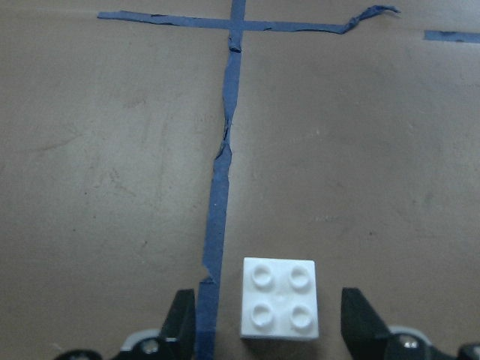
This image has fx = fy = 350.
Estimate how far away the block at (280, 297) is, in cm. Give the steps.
True size ≈ 3.2 cm
Opposite edges: (279, 338), (282, 260)
Size in the image = √((282 - 279)² + (338 - 260)²) = 78 px
Distance = focal length × true size / size in the image = 350 × 3.2 / 78 = 14.4 cm
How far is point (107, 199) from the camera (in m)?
0.189
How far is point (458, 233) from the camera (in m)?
0.182
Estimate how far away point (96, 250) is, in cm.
17.6
